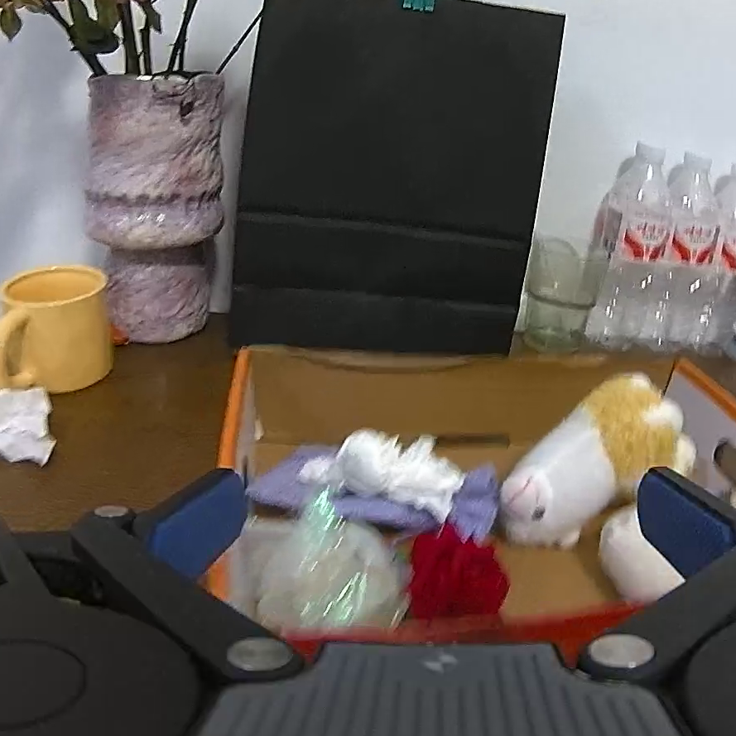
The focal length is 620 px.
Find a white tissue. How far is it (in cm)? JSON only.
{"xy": [369, 463], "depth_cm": 32.0}
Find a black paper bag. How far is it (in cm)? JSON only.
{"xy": [396, 131], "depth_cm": 49.6}
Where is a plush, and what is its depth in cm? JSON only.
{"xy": [622, 430], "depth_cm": 33.1}
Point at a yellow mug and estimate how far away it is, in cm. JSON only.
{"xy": [47, 339], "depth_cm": 40.4}
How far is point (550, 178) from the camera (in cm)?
64.5
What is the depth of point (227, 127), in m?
0.55
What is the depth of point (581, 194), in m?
0.66
